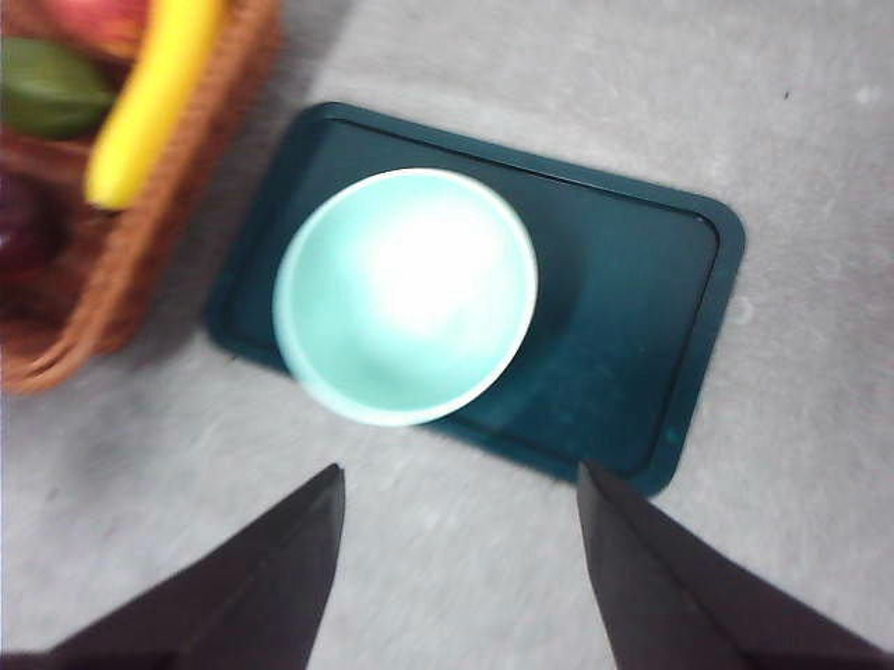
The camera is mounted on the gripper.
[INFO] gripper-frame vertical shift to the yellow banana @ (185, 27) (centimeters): up: 10.3
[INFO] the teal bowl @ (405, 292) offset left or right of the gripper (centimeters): left: 2.9
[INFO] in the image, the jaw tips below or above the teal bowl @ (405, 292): below
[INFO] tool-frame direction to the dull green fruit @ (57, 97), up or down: up
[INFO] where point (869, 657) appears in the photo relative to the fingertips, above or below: below
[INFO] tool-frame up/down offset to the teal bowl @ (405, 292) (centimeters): down: 3.2
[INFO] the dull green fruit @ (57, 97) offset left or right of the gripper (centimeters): left: 22.6
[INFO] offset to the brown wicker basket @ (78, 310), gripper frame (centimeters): left: 18.4; down: 2.8; forward: 18.5
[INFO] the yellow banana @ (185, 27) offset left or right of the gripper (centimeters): left: 15.0
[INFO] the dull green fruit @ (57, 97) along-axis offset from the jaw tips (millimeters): 276
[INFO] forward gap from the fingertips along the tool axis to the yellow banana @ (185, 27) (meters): 0.280
